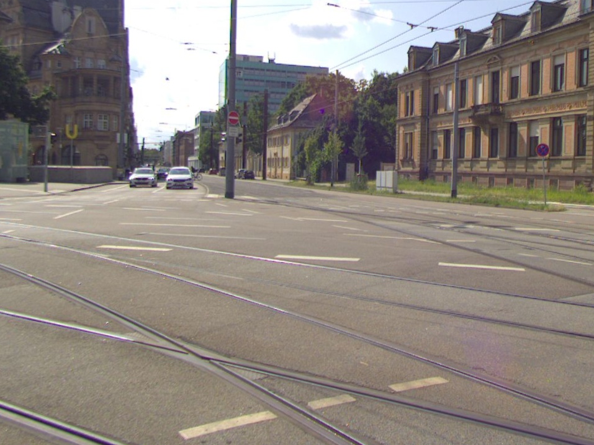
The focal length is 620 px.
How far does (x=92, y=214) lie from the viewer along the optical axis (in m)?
18.3

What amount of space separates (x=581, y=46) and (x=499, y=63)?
9.40 m

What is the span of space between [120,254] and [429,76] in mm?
51739

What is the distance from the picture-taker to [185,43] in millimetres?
27559

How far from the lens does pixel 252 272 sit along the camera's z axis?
8.87 meters

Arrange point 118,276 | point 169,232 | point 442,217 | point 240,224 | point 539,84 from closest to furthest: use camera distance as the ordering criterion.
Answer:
point 118,276
point 169,232
point 240,224
point 442,217
point 539,84

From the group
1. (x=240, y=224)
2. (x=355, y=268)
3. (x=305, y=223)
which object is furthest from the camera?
(x=305, y=223)

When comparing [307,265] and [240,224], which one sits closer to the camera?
[307,265]

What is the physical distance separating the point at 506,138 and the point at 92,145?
49118 mm

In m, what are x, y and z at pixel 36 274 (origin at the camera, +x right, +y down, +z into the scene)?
(-3.41, 0.65, 8.66)

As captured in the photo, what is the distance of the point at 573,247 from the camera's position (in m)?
12.1

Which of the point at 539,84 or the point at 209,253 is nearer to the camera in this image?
the point at 209,253

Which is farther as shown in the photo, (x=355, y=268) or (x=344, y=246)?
(x=344, y=246)

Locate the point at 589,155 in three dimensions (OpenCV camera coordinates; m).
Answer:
(17.69, -3.82, 35.47)

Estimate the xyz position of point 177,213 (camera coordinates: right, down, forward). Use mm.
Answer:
(-3482, -284, 18758)

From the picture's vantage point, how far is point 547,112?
40.5 meters

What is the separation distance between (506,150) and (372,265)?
39306 mm

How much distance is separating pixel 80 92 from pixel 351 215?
203ft

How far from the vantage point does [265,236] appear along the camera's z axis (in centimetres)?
1316

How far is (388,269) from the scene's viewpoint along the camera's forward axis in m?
9.12

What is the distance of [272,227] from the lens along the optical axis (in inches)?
581

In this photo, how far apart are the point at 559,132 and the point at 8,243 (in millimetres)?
37265

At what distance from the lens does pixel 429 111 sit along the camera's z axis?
5814 centimetres
